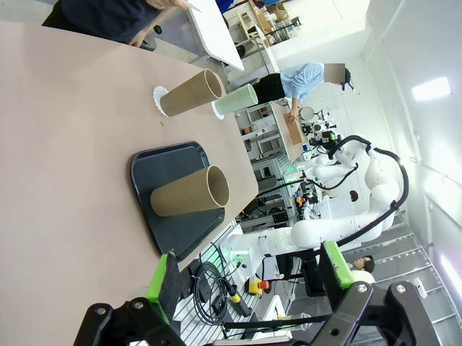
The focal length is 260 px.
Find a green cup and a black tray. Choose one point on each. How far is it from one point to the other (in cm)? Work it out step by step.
Green cup: at (242, 97), depth: about 96.7 cm
Black tray: at (159, 166), depth: about 61.9 cm
Offset across the image: about 35.1 cm
Depth offset = 96.7 - 61.9 = 34.8 cm
Straight-line distance = sqrt(offset across the image^2 + depth offset^2) = sqrt(35.1^2 + 34.8^2) = 49.4 cm
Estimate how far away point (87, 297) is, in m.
0.35
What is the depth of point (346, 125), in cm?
524.5
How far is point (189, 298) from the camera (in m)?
0.80
